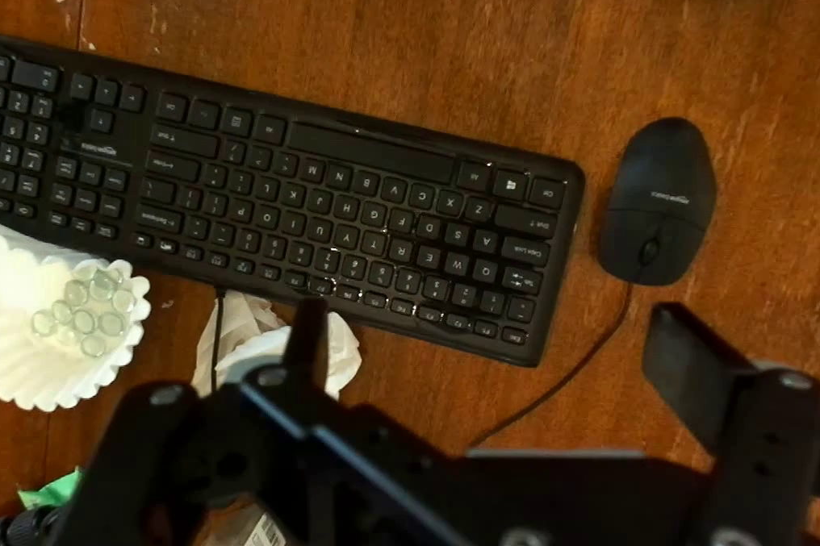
The crumpled tissue at pixel (346, 356) lies at roughly 41 cm from the camera.
Along its longest axis, the black wired mouse at pixel (658, 182) measures 11 cm.
The range from the camera to the wooden table at pixel (416, 38) is 39 cm.
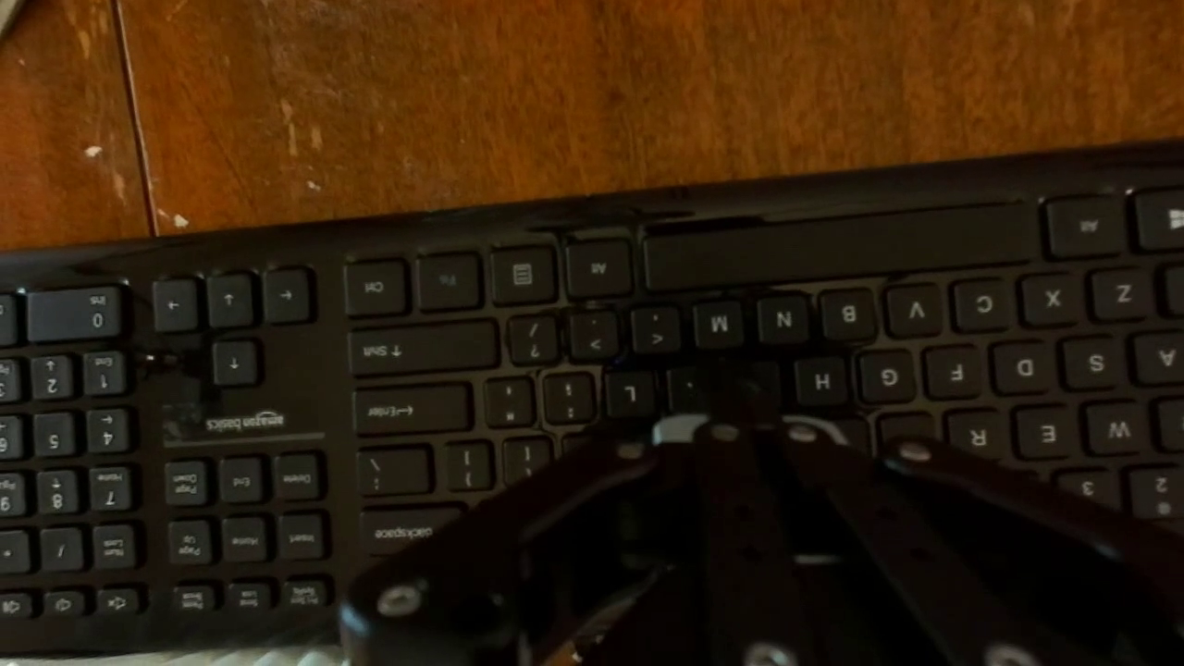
The spacebar at pixel (833, 250) lies at roughly 20 cm from the camera.
Along its longest axis, the spacebar at pixel (833, 250) measures 11 cm.
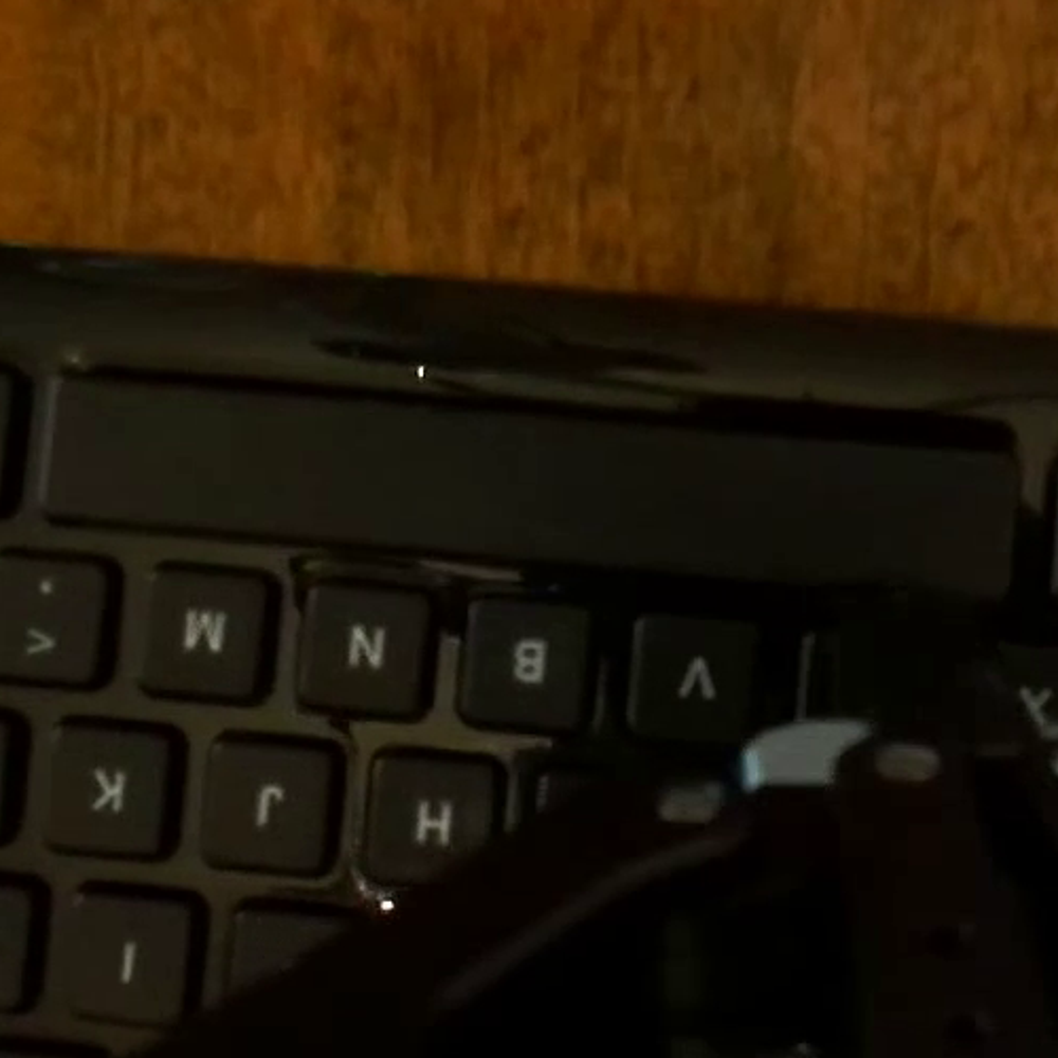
The letter keys at pixel (106, 790) lies at roughly 18 cm from the camera.
